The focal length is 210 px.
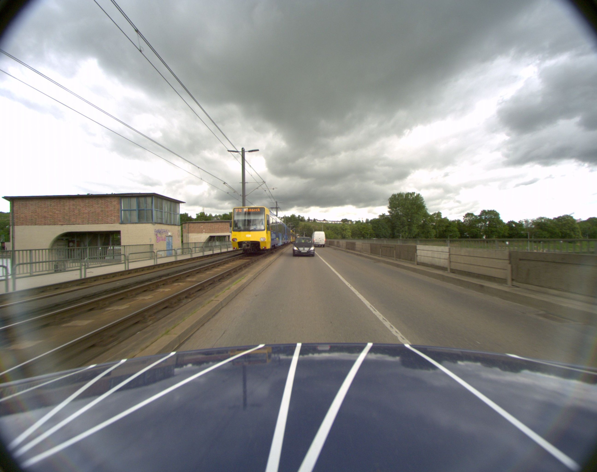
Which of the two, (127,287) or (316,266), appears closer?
(127,287)

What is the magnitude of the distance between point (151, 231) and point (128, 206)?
111 inches

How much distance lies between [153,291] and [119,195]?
52.7 ft

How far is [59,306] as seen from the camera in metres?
4.47

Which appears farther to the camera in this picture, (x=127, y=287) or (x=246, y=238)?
(x=246, y=238)

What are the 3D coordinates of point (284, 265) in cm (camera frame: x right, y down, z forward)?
(-90, 160, 1227)

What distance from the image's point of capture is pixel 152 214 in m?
17.5

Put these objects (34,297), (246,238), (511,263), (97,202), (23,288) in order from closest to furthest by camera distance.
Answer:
(511,263) → (34,297) → (23,288) → (246,238) → (97,202)

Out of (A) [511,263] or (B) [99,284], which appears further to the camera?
(B) [99,284]

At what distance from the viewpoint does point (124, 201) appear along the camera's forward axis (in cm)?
1751

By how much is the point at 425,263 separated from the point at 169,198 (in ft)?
67.0

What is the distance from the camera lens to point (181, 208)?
21.5 meters

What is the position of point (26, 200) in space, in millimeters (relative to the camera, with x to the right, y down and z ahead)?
(-22843, -3149, 17547)

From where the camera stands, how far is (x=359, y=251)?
18.8 meters

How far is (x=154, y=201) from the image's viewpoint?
17.7 metres

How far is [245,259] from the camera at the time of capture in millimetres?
15355

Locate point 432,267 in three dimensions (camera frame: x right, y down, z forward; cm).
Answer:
(526, 116, 832)

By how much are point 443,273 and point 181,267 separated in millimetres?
11649

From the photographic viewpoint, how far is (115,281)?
821 cm

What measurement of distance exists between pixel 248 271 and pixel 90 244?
20.3 metres

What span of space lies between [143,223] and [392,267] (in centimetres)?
1917

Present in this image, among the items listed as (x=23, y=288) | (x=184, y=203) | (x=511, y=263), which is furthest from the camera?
(x=184, y=203)

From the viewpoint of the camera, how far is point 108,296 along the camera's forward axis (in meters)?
5.33
